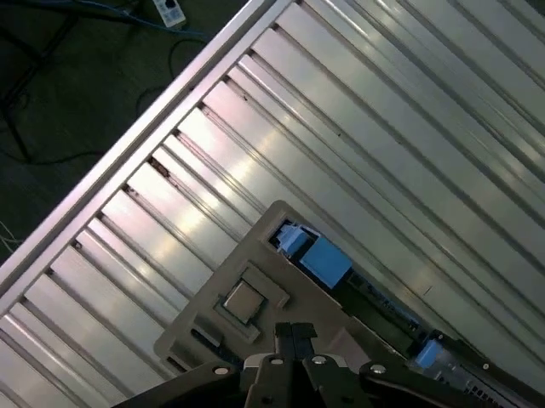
In this photo, of the spot at pixel (25, 210) and the spot at pixel (439, 292), the one closer to the camera is the spot at pixel (439, 292).
Of the spot at pixel (23, 172) and the spot at pixel (415, 189), the more remote from the camera is the spot at pixel (23, 172).
Measured from the camera, the spot at pixel (274, 97) is 371 mm away.
The spot at pixel (285, 383) sits 99 mm from the camera.
The segment joining the spot at pixel (274, 97) and the spot at pixel (142, 207) has a length of 187 mm.
The spot at pixel (142, 207) lies at roughly 364 mm from the camera.
Between the spot at pixel (439, 292) and the spot at pixel (415, 189), the distance is 116 mm.
Between the spot at pixel (25, 210) and the spot at pixel (285, 383), the distance is 1390 mm.
